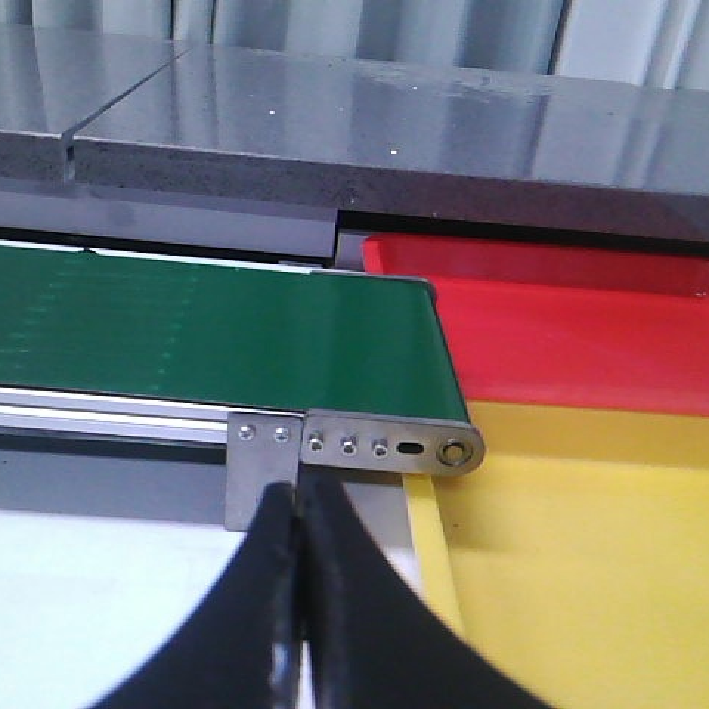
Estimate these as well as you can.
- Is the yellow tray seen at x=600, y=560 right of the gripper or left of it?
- right
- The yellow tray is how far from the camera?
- roughly 34.7 cm
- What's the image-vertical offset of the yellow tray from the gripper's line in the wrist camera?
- 14.9 cm down
